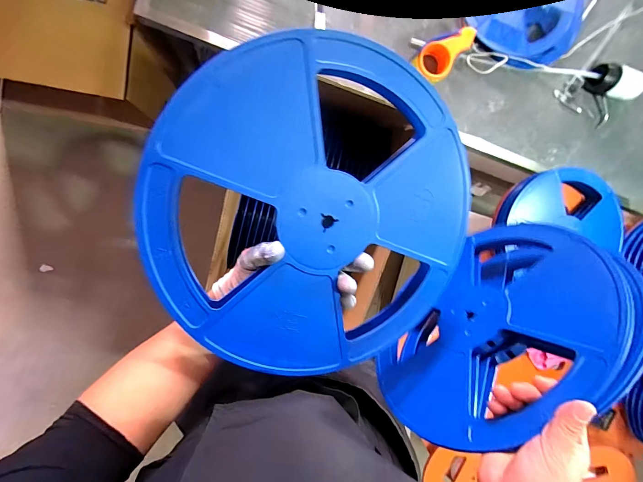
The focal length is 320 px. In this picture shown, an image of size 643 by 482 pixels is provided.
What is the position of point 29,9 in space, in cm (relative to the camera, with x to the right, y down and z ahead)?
(-69.3, -55.1, 75.5)

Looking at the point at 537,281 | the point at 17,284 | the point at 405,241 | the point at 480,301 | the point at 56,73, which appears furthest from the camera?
the point at 17,284

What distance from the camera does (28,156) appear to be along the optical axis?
40.65 inches

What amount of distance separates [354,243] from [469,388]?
0.22 metres

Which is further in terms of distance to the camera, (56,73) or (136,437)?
(56,73)

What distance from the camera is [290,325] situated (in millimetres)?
326

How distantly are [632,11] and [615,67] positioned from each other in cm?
18.8

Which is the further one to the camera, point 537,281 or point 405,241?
point 537,281

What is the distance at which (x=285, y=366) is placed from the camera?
330mm

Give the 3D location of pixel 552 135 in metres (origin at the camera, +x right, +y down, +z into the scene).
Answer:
(0.636, -0.289, 0.873)

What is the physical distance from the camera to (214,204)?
2.089ft

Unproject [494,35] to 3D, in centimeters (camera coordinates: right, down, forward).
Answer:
(44.3, -52.8, 81.5)

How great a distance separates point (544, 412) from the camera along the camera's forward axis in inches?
11.71

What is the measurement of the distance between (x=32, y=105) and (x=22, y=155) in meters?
0.16

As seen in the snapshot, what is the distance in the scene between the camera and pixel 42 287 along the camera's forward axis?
109.7 centimetres

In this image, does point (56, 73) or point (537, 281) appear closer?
point (537, 281)

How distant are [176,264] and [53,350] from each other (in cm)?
124.6

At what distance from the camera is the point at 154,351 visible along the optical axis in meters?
0.32

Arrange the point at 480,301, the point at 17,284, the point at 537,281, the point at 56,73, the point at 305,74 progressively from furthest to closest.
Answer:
1. the point at 17,284
2. the point at 56,73
3. the point at 480,301
4. the point at 537,281
5. the point at 305,74

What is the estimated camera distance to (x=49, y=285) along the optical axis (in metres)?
1.11

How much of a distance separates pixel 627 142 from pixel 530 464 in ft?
3.30

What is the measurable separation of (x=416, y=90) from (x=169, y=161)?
238 mm

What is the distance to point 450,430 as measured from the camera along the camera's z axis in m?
0.35
